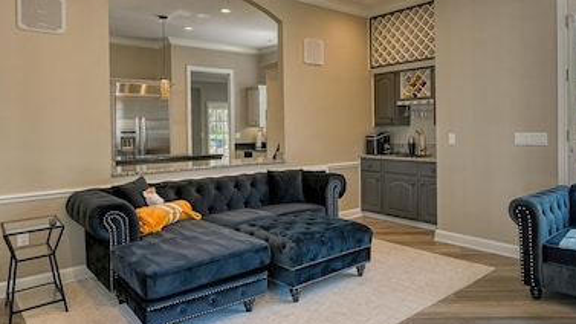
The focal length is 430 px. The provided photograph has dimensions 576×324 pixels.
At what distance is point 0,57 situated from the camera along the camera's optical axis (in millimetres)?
3728

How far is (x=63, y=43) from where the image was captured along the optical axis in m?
3.97

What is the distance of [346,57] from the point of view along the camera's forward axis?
5927 mm

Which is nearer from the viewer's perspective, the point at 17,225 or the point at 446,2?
the point at 17,225

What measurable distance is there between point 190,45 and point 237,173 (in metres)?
4.44

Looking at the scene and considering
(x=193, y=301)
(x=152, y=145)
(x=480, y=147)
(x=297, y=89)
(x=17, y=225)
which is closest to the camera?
(x=193, y=301)

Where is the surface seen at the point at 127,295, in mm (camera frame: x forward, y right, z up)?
(3101, -1030, -871)

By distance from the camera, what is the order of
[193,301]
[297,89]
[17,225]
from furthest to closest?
[297,89]
[17,225]
[193,301]

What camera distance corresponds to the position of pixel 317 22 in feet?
18.3

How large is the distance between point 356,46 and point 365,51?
192mm

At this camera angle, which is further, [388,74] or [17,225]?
[388,74]

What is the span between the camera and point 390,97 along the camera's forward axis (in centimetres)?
597

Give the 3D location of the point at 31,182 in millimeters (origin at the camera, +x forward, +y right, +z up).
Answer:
(3932, -2087, -149)

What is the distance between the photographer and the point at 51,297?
3725mm

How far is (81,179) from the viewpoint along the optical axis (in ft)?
13.6

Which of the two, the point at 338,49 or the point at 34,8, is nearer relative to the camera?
the point at 34,8

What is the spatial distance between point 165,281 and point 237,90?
22.6 ft

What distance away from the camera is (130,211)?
343 centimetres

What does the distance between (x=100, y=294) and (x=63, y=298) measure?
0.34 meters

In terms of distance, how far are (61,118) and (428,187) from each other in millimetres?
3967

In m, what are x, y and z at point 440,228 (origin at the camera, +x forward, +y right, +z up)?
(4.73, 1.76, -0.76)

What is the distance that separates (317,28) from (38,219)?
372cm

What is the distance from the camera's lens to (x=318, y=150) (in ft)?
18.8
